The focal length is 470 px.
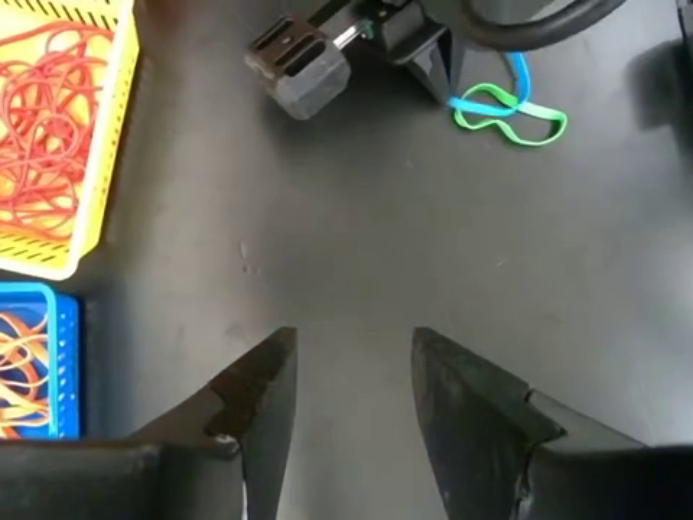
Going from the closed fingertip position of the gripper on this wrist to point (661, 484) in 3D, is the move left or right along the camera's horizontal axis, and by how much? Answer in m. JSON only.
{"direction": "right", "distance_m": 0.024}

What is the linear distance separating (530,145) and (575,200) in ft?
0.156

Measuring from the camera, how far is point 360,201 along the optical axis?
11.67 inches

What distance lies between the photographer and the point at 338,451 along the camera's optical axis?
11.83 inches

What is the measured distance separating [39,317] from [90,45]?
163 millimetres

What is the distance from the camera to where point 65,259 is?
0.237m

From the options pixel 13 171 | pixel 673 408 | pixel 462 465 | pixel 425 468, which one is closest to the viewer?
pixel 462 465

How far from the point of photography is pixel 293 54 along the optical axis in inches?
8.47

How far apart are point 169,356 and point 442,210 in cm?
19.5

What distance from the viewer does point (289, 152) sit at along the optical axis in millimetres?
289

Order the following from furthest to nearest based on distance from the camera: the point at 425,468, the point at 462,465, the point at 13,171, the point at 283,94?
the point at 425,468
the point at 13,171
the point at 283,94
the point at 462,465

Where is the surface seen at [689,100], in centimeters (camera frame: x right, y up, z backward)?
(23.0, 10.7, -32.8)

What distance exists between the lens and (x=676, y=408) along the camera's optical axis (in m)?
0.336

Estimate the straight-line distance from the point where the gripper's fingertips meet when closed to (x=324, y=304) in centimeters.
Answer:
18.6

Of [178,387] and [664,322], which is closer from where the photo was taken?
[178,387]

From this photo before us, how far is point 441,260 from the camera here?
306 mm

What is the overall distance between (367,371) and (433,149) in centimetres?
14.8

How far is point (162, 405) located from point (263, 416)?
0.819 ft

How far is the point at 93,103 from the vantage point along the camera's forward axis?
0.867ft

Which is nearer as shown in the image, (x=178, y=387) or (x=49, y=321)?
(x=49, y=321)

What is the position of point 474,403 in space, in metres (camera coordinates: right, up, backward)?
(0.020, -0.022, -0.074)

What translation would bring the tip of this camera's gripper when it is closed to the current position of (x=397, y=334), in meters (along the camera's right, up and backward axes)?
(0.029, -0.028, -0.193)

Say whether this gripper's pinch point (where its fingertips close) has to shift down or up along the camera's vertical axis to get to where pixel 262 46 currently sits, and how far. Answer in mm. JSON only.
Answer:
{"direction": "up", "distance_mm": 125}

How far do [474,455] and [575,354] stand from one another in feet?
0.929

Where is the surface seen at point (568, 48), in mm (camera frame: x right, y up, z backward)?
(144, 138, -313)

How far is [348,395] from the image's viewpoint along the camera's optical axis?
30.0 centimetres

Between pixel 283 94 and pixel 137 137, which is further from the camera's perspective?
pixel 137 137
